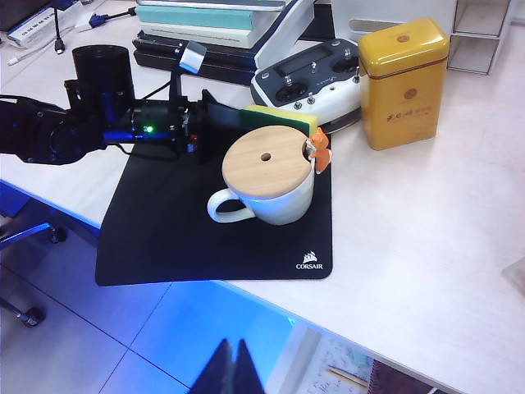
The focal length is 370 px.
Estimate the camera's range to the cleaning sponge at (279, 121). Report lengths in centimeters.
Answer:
45.9
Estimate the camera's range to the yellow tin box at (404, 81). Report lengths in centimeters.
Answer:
40.5
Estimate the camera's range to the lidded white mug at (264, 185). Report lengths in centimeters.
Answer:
39.1
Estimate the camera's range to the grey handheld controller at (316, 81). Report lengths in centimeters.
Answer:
51.0
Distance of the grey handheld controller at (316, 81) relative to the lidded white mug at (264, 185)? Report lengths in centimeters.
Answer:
20.0
